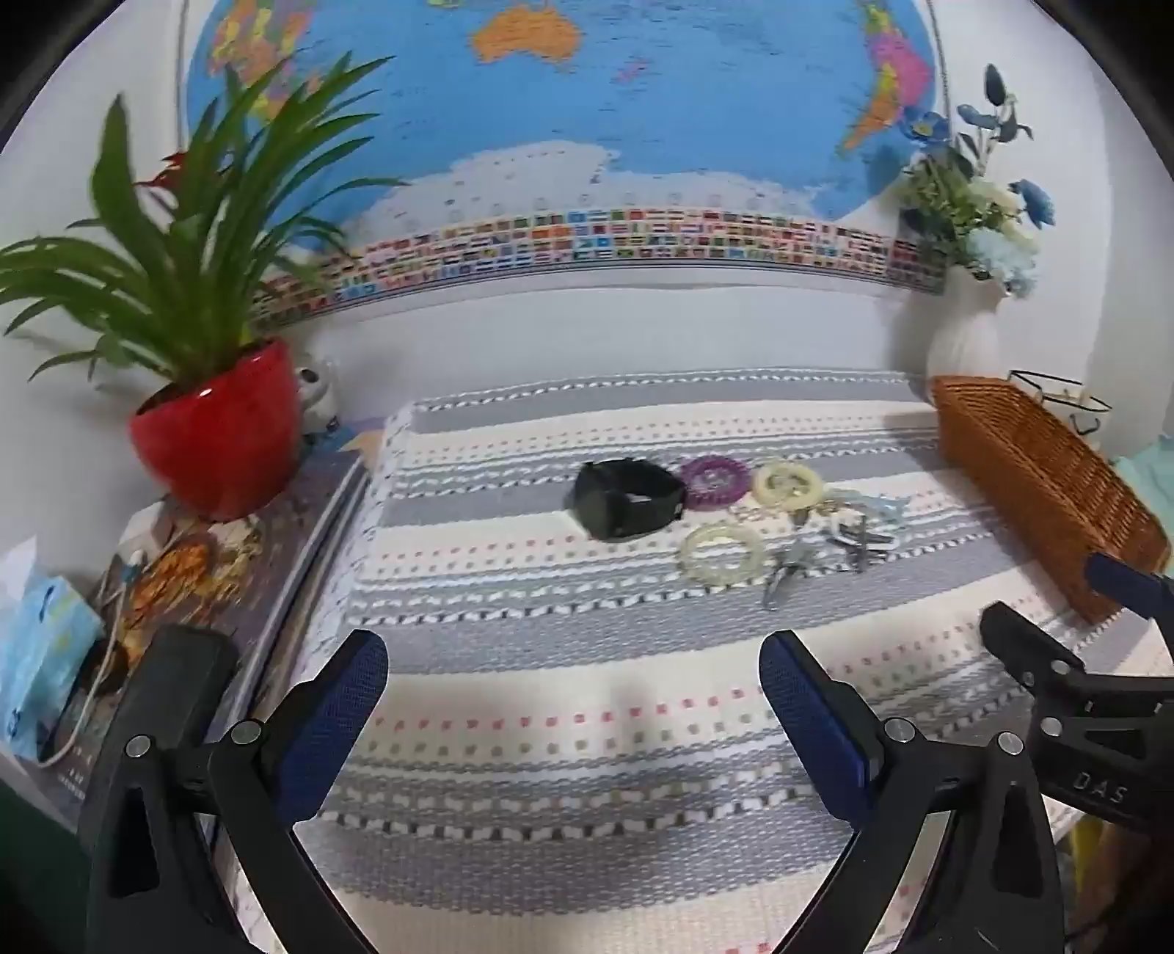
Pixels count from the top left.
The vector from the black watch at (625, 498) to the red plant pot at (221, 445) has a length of 11.4 in.
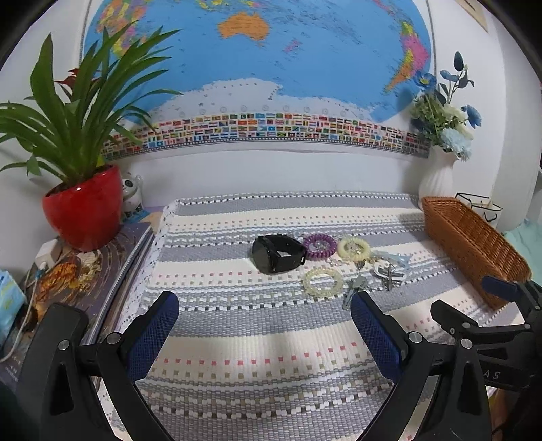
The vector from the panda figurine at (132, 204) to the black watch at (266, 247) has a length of 12.9 in.
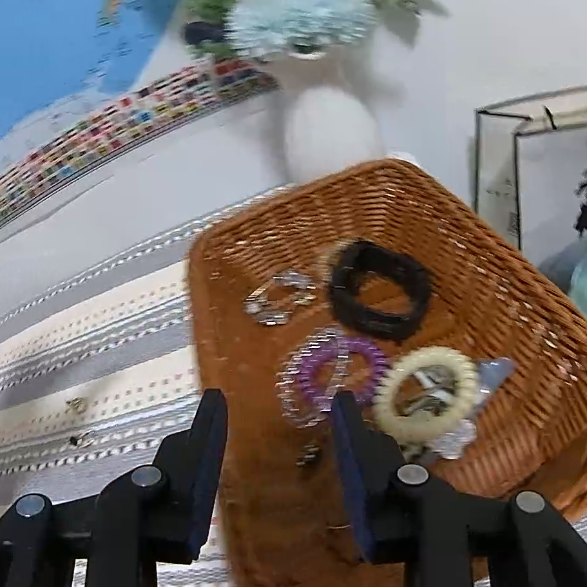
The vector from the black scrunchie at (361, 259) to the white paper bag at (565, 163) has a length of 12.0 in.
